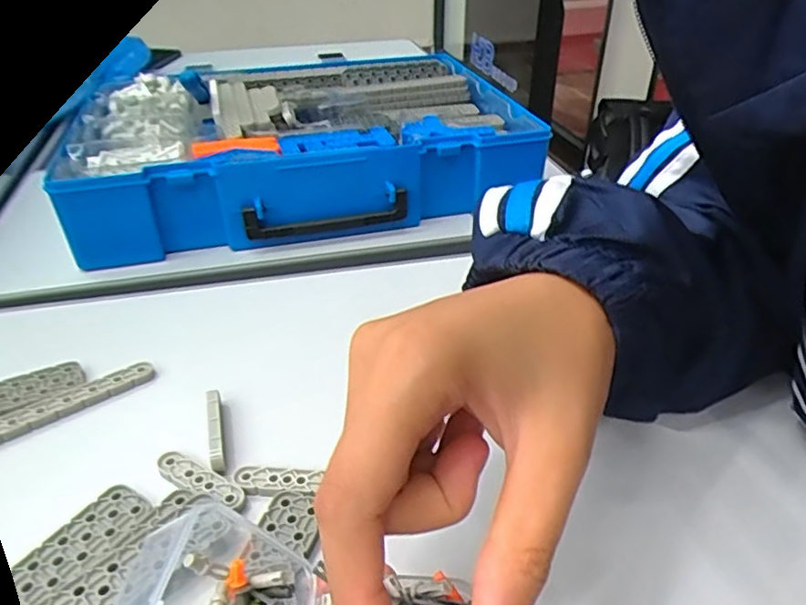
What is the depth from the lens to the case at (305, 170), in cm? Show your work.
Edges: (46, 193), (542, 120)
Actual size across the line of sight ≈ 44.2 cm
Apparent size = √((542 - 46)² + (193 - 120)²) = 501 px
Focal length ≈ 600 px
Depth = focal length × actual size / apparent size = 600 × 44.2 / 501 = 52.9 cm
